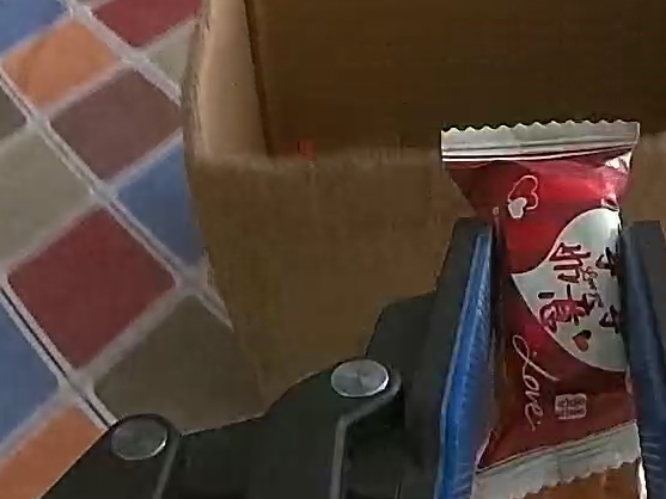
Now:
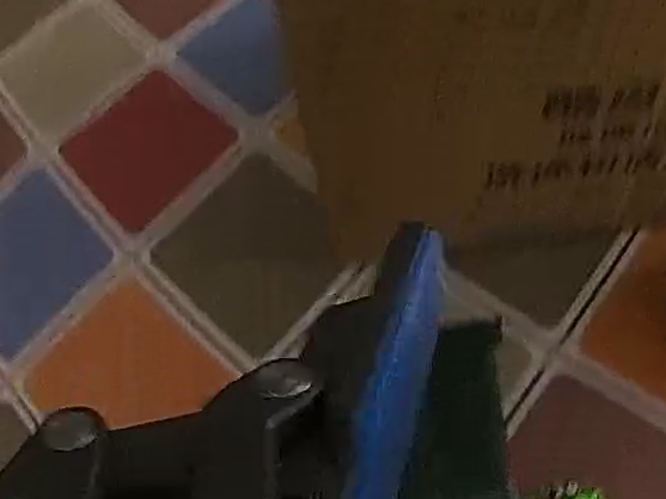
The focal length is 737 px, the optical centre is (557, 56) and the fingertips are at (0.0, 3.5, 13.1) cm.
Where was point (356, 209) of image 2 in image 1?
[272, 370]
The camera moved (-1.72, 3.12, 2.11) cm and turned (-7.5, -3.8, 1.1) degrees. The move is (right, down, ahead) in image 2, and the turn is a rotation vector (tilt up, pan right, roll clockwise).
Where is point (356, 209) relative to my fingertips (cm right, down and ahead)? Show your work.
In image 1: (272, 370)
Lens distortion: too large to triangulate
Depth by eye ≈ 22.4 cm
Right of the camera ≈ -6.3 cm
Down from the camera ≈ 4.9 cm
From the fingertips = (right, down, depth) - fingertips = (-6.3, 4.9, 22.4) - (0.0, 3.5, 13.1) = (-6.3, 1.4, 9.3) cm
Would closing now pinch that exact spot? no
